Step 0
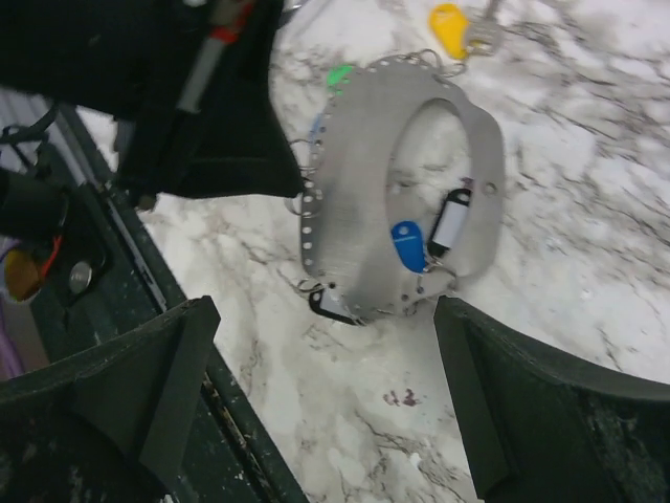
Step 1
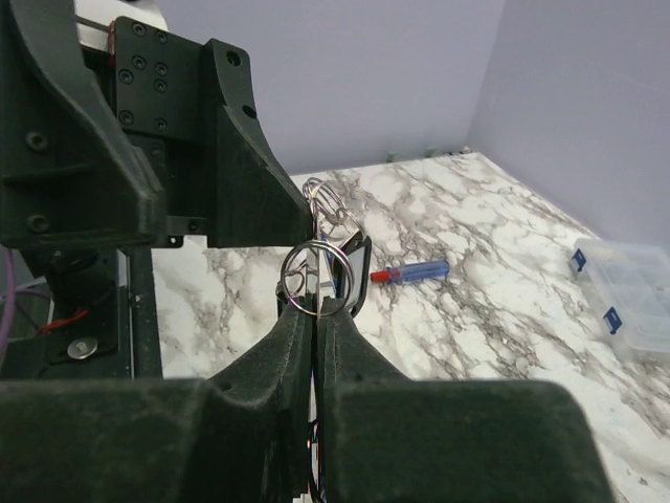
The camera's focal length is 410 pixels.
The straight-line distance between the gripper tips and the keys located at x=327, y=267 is 1.5cm.
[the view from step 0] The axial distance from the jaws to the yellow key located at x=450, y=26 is 22.1cm.
